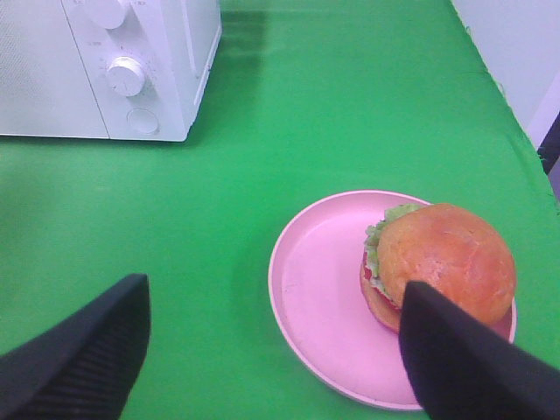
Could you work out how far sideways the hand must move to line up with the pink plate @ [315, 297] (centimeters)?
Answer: 3.6 right
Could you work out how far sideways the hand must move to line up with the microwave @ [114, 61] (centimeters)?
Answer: 16.2 left
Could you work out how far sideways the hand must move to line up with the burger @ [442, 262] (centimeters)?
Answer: 11.9 right
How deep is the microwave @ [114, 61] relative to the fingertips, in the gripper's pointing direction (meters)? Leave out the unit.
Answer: 0.371
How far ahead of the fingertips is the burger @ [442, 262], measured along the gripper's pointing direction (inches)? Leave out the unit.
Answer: 6.7
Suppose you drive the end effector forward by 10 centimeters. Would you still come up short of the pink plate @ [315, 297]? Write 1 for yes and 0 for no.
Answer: 1
